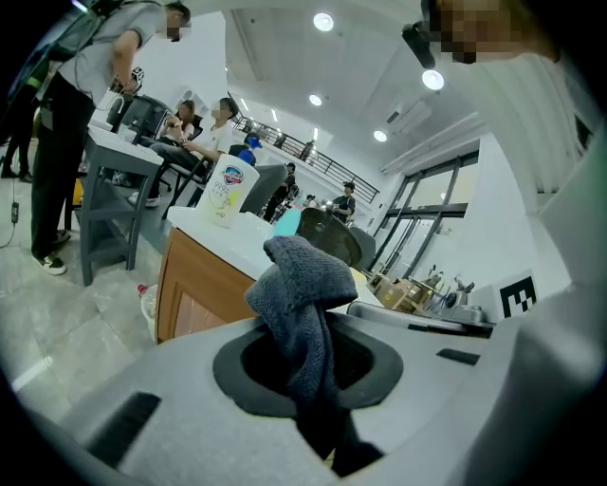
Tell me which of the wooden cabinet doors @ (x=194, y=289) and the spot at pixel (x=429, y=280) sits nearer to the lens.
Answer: the wooden cabinet doors @ (x=194, y=289)
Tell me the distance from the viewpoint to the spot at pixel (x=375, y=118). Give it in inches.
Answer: 142.2 inches
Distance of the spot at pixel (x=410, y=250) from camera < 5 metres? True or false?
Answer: true
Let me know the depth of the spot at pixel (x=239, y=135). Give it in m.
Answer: 4.919 metres
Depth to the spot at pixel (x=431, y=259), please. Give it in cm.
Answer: 250.6 centimetres
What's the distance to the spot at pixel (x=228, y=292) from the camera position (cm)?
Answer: 23.2 centimetres
